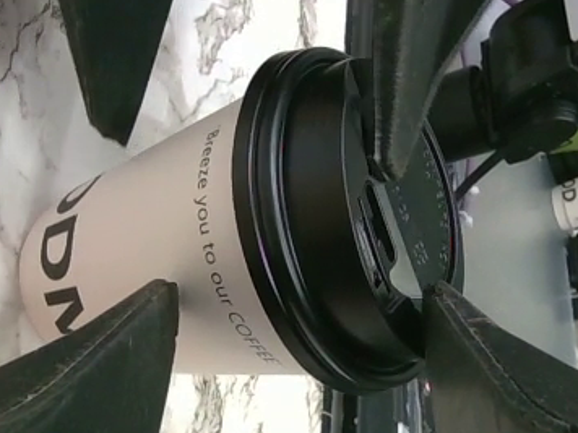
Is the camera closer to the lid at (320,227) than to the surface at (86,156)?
Yes
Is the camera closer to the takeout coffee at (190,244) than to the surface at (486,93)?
Yes
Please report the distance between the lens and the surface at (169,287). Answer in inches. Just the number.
5.9
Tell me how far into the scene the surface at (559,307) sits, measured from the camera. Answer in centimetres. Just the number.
74.5
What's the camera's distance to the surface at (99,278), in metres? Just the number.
0.172
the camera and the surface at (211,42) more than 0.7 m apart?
No
